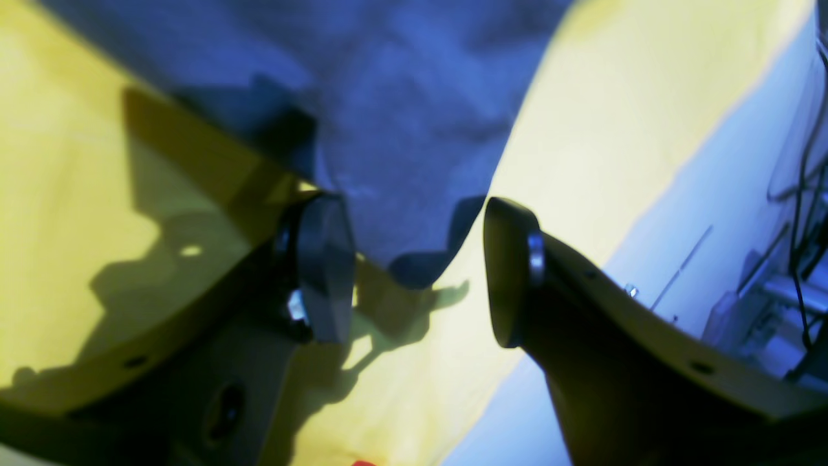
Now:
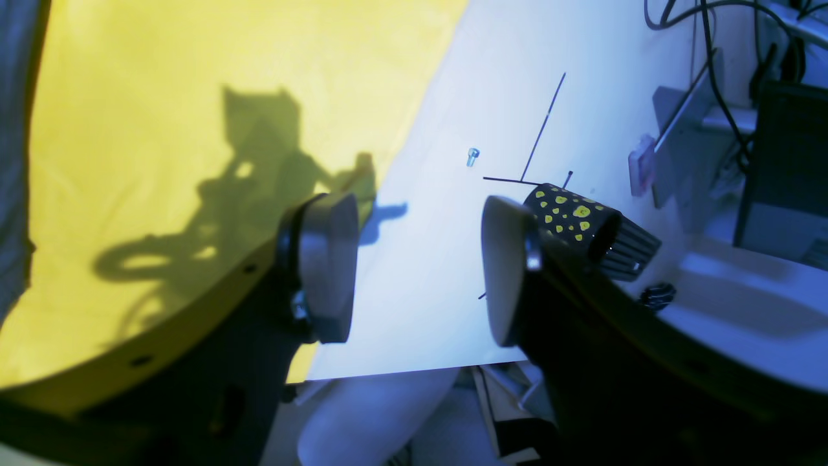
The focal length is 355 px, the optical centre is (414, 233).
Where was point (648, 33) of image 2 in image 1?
[763, 203]
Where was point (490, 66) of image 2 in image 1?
[668, 210]
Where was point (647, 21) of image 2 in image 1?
[767, 194]
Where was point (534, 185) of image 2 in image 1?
hidden
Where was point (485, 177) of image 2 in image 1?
hidden
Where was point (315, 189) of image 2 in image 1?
hidden
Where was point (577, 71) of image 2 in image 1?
[713, 226]
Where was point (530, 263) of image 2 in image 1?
on the gripper
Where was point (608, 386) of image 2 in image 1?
on the gripper
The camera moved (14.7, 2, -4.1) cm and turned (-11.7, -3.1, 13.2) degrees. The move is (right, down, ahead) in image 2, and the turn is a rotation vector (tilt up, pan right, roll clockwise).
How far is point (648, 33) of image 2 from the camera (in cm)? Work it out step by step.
Match in image 1: (763, 203)
Lens distortion: small
With the camera's turn undone = (763, 203) rotated by (11.7, 3.1, -13.2) degrees = (801, 31)
Parallax in x = 801 − 648 = 153 px
Pixels from centre = 801 − 414 = 387 px
Depth = (focal length × move right − pixels from centre × move ahead) / parallax = (355 × 14.7 − 387 × (-4.1)) / 153 = (5218.5 − (-1586.7)) / 153 = 6805.2 / 153 = 44.5 cm
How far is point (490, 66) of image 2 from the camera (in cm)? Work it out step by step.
Match in image 1: (668, 210)
Lens distortion: small
With the camera's turn undone = (668, 210) rotated by (11.7, 3.1, -13.2) degrees = (691, 66)
Parallax in x = 691 − 490 = 201 px
Pixels from centre = 691 − 414 = 277 px
Depth = (focal length × move right − pixels from centre × move ahead) / parallax = (355 × 14.7 − 277 × (-4.1)) / 201 = (5218.5 − (-1135.7)) / 201 = 6354.2 / 201 = 31.6 cm
